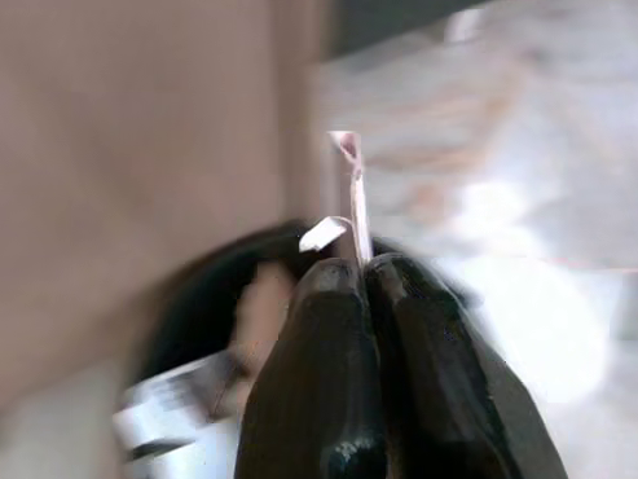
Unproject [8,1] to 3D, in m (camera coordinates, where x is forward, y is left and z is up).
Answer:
(0.161, 0.095, 0.073)

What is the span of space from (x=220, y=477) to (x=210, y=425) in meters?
0.040

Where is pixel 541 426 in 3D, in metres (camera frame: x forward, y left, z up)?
(0.061, -0.026, -0.022)

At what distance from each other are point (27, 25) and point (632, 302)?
0.862m

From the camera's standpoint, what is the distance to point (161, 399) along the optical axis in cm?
39.9

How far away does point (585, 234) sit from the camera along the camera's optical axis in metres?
0.810

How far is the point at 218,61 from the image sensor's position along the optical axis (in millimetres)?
238

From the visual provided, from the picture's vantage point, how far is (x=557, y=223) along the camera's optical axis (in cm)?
81.1

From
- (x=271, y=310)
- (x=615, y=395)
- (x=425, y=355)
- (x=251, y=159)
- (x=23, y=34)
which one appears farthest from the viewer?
(x=615, y=395)

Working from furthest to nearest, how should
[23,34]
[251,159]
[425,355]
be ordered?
[251,159]
[23,34]
[425,355]

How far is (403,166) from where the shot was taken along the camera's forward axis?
815 millimetres

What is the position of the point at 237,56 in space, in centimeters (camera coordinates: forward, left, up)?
(24.1, 3.8, 8.4)

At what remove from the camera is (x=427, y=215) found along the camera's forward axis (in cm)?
79.9

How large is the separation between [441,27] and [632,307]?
0.543m

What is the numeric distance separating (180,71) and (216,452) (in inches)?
12.11

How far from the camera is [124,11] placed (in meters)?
0.187

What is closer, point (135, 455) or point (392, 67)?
point (135, 455)

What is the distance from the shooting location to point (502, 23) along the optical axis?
0.896 metres

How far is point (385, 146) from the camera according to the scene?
0.821 metres

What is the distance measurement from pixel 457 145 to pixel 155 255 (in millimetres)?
570

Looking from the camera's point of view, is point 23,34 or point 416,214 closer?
point 23,34

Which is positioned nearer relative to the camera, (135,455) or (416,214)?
(135,455)

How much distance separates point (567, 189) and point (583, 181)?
3.1 centimetres
